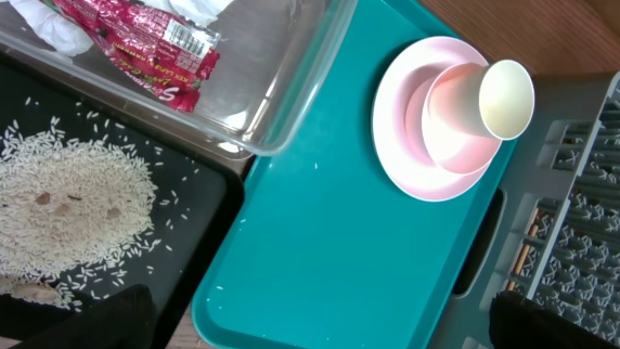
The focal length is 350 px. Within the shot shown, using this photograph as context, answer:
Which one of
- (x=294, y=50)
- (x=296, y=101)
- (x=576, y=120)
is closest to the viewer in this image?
(x=296, y=101)

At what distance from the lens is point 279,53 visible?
0.34m

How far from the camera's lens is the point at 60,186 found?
11.73 inches

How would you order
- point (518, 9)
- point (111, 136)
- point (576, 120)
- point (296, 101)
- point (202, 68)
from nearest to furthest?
point (296, 101)
point (202, 68)
point (111, 136)
point (576, 120)
point (518, 9)

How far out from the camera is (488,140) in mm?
400

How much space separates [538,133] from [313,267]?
0.33 meters

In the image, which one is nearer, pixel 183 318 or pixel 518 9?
pixel 183 318

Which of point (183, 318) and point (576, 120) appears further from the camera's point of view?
point (576, 120)

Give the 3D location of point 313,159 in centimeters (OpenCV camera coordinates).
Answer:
(0.4, -1.5, 37.3)

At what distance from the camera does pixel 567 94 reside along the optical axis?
42.8cm

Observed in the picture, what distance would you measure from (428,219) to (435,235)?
0.03m

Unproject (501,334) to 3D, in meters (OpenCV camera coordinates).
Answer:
(0.049, 0.041, 0.087)

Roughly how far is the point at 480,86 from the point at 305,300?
0.29m

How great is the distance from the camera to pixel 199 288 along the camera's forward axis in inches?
13.41

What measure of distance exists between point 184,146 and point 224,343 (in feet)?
0.65

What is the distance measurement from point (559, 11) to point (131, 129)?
22.13 inches

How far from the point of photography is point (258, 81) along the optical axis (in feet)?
1.11

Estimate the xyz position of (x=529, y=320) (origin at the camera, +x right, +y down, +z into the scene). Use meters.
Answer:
(0.049, 0.033, 0.076)

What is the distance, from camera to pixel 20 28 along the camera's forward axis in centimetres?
27.2

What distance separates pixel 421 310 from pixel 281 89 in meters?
0.33

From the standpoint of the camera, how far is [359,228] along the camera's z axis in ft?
1.32

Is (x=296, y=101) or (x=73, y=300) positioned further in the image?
(x=73, y=300)

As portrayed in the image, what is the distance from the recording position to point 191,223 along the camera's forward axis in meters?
0.34
